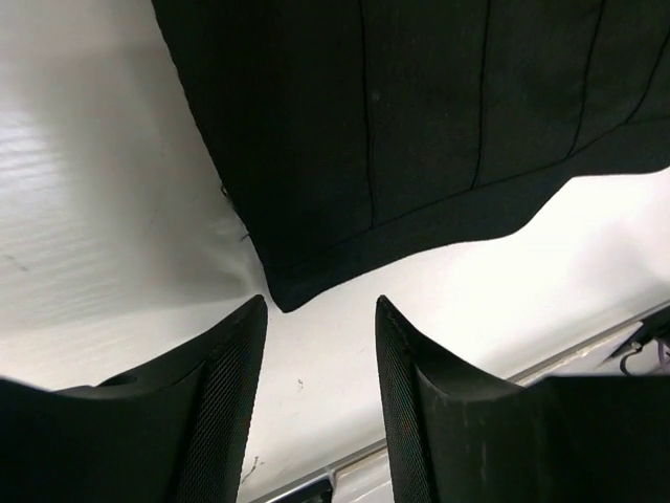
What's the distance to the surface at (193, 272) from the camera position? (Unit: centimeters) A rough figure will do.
about 13 cm

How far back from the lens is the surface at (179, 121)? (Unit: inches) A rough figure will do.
about 4 in

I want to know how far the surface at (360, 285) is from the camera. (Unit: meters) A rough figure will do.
about 0.18 m

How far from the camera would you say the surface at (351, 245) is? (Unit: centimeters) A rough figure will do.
about 15 cm

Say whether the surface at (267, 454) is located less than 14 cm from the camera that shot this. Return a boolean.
false

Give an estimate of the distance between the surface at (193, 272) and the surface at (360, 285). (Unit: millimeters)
about 75 mm

